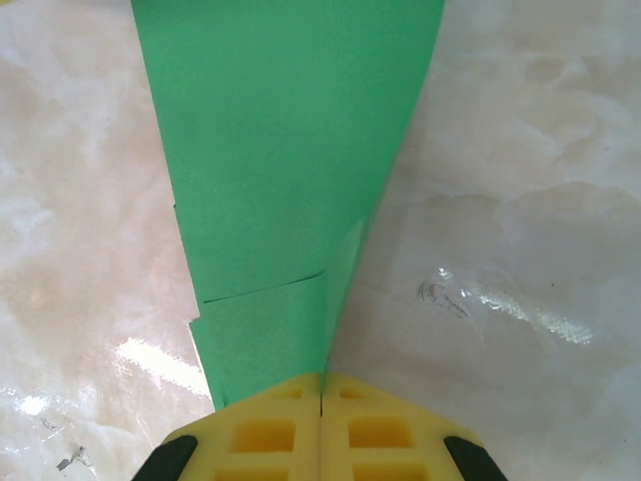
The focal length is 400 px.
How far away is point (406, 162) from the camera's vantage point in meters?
0.109

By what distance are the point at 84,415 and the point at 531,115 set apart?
0.162 m

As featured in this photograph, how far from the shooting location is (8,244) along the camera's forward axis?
0.427ft

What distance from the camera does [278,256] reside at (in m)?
0.116

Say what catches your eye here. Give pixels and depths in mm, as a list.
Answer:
- paper (281,150): 114 mm

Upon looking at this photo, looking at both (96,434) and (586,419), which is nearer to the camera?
(586,419)

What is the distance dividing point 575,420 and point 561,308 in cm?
3.0

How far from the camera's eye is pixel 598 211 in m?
0.102

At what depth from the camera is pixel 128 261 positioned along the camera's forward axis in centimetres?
12.4

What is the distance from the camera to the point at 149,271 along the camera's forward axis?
122 millimetres

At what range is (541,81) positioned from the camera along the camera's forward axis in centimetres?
10.4

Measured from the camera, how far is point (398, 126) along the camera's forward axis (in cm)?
10.9

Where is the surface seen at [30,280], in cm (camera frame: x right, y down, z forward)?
(-9.6, 1.2, 12.9)

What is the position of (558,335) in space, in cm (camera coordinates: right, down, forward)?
(6.3, 2.4, 10.4)

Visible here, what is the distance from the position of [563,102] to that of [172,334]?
0.424ft

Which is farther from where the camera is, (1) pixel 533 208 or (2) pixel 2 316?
(2) pixel 2 316

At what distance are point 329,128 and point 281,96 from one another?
0.017m

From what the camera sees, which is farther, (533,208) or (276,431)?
(533,208)
